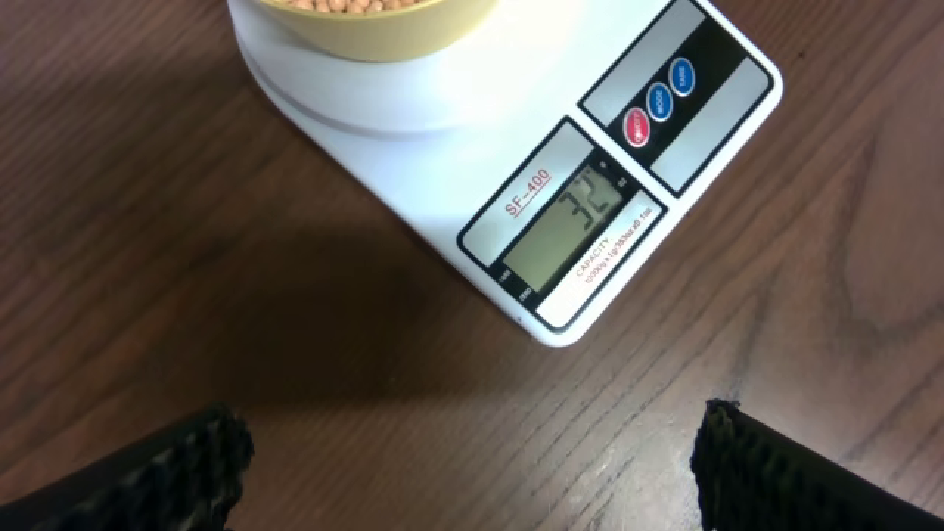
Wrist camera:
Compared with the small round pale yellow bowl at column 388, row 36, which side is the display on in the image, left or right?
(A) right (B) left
(A) right
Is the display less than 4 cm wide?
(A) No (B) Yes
(B) Yes
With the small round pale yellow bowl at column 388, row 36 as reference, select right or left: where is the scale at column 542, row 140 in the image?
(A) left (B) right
(B) right
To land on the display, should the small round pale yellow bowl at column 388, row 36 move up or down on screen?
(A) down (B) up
(A) down
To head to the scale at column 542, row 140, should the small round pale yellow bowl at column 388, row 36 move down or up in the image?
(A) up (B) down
(B) down
